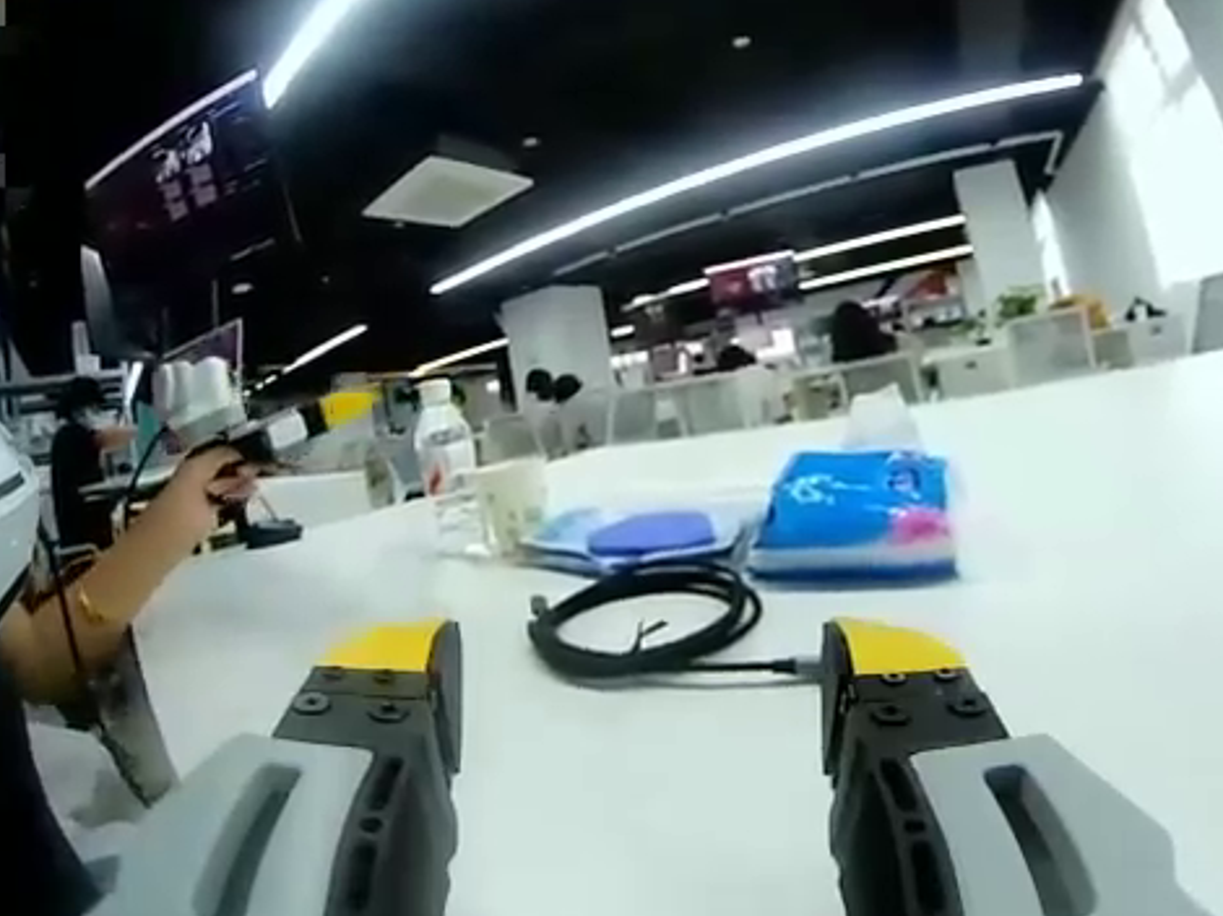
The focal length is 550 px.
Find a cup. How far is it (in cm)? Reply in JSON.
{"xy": [508, 487], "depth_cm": 51.6}
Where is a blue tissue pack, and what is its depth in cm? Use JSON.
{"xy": [854, 513], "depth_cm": 30.3}
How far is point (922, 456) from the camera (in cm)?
30.0
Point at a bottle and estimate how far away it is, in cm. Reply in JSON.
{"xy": [443, 443], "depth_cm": 55.5}
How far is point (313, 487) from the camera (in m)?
1.959
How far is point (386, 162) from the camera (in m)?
3.379
